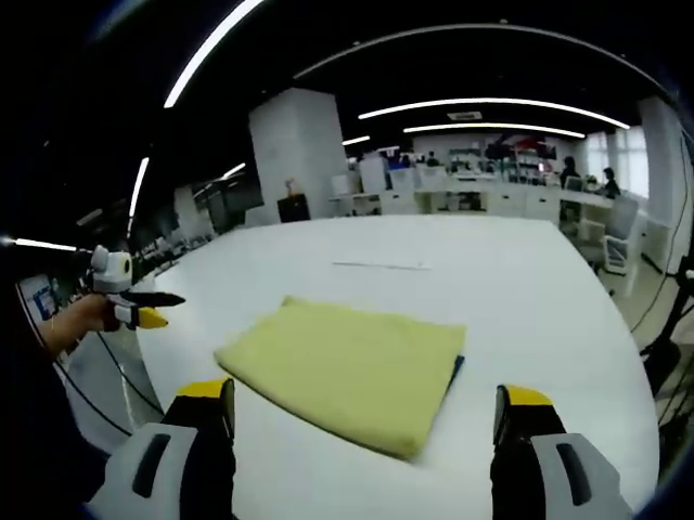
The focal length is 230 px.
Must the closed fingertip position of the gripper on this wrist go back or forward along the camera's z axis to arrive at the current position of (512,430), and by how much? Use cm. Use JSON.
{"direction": "back", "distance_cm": 7.1}

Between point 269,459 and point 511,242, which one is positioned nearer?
point 269,459

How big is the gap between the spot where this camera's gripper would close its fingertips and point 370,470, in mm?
135

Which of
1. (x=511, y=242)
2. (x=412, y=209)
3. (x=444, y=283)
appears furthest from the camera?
(x=412, y=209)

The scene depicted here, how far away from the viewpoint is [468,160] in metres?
5.394

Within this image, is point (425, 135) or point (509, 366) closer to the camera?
point (509, 366)

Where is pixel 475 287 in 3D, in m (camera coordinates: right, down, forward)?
(0.234, 0.017, 0.424)

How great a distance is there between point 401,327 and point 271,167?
3335mm

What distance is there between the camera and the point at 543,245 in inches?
21.32

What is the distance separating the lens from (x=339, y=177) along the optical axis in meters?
2.650

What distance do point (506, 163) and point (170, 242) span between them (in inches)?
330.17

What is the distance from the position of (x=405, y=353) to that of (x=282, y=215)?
2.926 metres

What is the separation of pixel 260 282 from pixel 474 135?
6.907 meters

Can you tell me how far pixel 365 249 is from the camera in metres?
0.733

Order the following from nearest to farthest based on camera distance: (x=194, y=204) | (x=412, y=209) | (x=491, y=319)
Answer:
(x=491, y=319)
(x=412, y=209)
(x=194, y=204)

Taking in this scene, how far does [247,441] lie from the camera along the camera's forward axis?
201 mm

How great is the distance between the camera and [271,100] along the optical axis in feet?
7.862

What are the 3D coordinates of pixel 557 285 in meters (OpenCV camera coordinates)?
(0.424, 0.013, 0.358)

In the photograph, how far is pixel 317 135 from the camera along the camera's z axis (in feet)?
9.150

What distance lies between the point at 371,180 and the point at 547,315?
2.496m

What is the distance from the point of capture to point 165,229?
3.900 metres

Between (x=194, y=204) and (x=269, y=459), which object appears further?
(x=194, y=204)

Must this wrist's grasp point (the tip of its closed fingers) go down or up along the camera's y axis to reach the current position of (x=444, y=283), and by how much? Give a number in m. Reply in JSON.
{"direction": "up", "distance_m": 0.047}

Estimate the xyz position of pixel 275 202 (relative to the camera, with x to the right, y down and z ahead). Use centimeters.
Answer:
(-122.0, -113.0, 306.6)

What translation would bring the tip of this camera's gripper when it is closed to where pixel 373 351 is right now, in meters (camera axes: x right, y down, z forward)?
(0.009, 0.049, 0.194)

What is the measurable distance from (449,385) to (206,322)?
1.782 ft

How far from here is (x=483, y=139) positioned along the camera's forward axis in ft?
16.091
